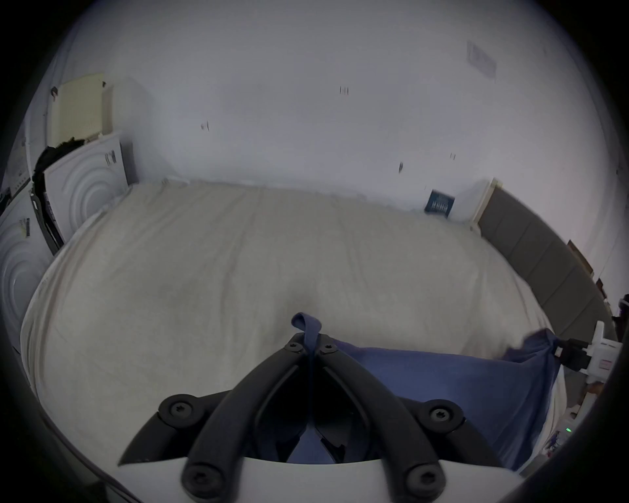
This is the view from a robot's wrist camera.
How far is the spot at pixel (245, 265) from where the picture was taken?
Options: 399 mm | 602 mm | 264 mm
399 mm
I want to know how far the spot at pixel (445, 281) is from the camera.
Options: 456 mm | 142 mm | 254 mm | 818 mm
456 mm
what depth is the spot at pixel (204, 122) at
Options: 671 mm | 424 mm
671 mm
Given the spot at pixel (299, 173) and the spot at pixel (184, 379), return the one closer to the camera.
Options: the spot at pixel (184, 379) | the spot at pixel (299, 173)
the spot at pixel (184, 379)
What's the distance from my viewpoint to the spot at pixel (226, 209)?
Options: 571 mm | 1056 mm
571 mm
Can you tell how far the spot at pixel (180, 157) is from the camera?
Options: 398 mm | 776 mm
776 mm
How far apart, point to point, are the spot at pixel (445, 281) and the spot at pixel (245, 265)?
Options: 226 mm | 540 mm | 349 mm | 146 mm
540 mm
The spot at pixel (184, 379) and the spot at pixel (204, 122): distance?
Options: 493 mm | 1023 mm | 237 mm | 2124 mm
1023 mm
